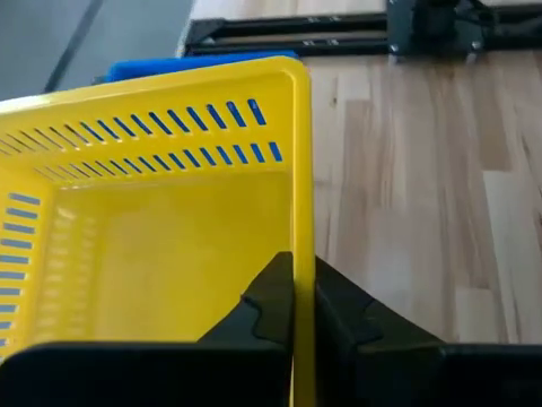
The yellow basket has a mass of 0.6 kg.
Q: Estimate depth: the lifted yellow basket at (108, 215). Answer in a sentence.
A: I'd say 194 mm.
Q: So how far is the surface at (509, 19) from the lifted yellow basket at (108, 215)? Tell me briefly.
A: Roughly 605 mm.
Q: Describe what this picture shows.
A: A yellow plastic basket with rows of slanted slots fills the left side of the view, with its edge between two black gripper fingers. To the right is a wooden surface with a striped grain, and black rails or frame parts run along the top. Something blue shows just behind the basket's rim, and a grey surface is visible at the top left.
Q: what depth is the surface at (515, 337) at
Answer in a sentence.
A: The surface at (515, 337) sits about 355 mm away.
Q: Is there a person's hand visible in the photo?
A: No, there is no hand in view.
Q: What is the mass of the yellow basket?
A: 0.6 kg
